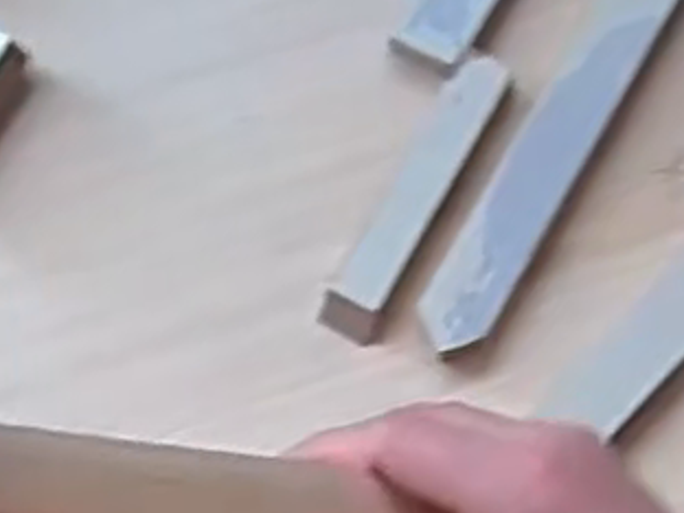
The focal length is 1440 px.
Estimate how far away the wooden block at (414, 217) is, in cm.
58.8
